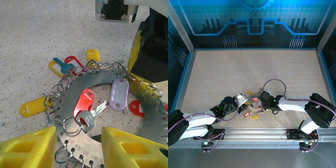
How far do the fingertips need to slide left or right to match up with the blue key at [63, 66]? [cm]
left: 3

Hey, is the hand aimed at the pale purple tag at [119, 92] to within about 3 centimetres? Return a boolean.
false

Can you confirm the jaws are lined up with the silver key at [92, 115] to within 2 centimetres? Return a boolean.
false

